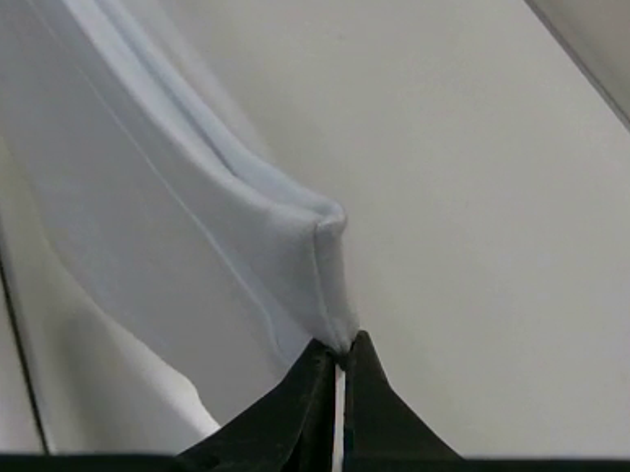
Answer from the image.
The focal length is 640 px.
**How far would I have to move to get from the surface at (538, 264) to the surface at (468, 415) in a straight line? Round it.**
19 centimeters or so.

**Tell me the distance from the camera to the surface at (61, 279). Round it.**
Estimated at 59 centimeters.

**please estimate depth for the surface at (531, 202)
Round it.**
Maybe 69 centimeters.

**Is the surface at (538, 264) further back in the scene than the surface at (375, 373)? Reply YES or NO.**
YES.

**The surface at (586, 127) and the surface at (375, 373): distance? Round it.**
Approximately 75 centimeters.

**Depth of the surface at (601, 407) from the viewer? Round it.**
Estimated at 57 centimeters.

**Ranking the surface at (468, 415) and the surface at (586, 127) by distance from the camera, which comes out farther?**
The surface at (586, 127), by depth.

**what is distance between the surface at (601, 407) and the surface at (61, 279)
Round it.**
About 51 centimeters, straight-line.

